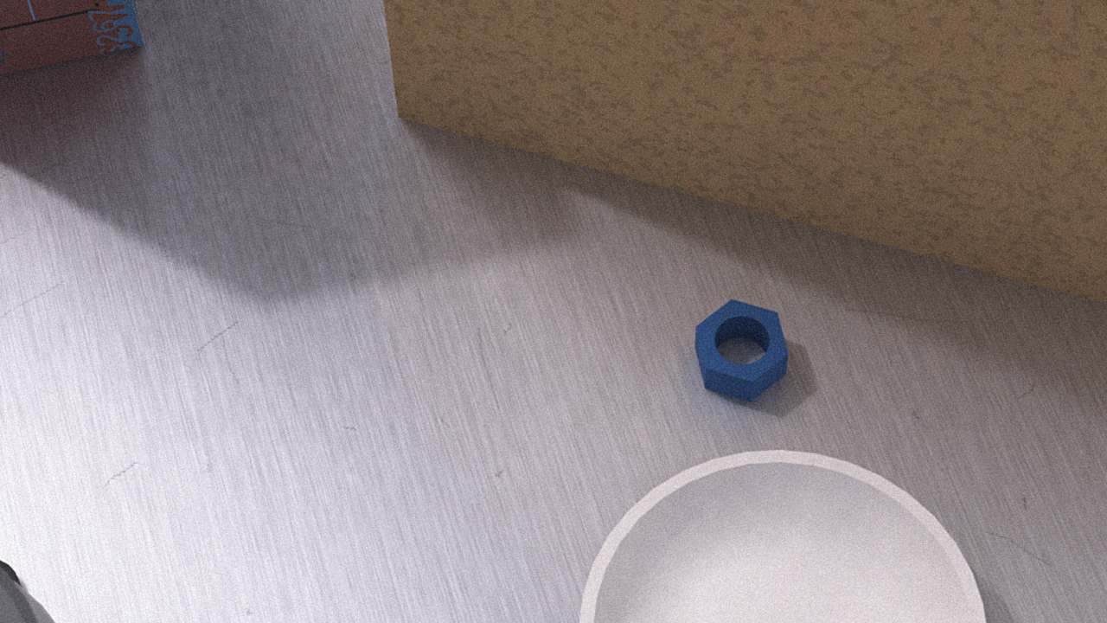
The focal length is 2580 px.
Give an estimate of the distance between the point at column 29, row 160 and the nut at column 747, row 327. A rough figure will do. Tell me briefly. Answer: I get 7 inches.
How far off is the nut at column 747, row 327 from whoever took this picture? A rough figure will do. Tell me briefly. Answer: The camera is 24 inches from the nut at column 747, row 327.
what depth is the point at column 916, row 83 at
A rough figure will do. Tell me briefly. Answer: Approximately 22 inches.
Give the depth of the point at column 29, row 160 relative to the camera. A rough figure will do. Tell me briefly. Answer: The camera is 25 inches from the point at column 29, row 160.
Checking: how far is the point at column 1029, row 58 from my camera right now? A rough figure will do. Tell me briefly. Answer: I'd estimate 21 inches.
what is distance between the point at column 77, row 317 and the point at column 916, row 83
A rough figure will do. Tell me briefly. Answer: Best guess: 8 inches.
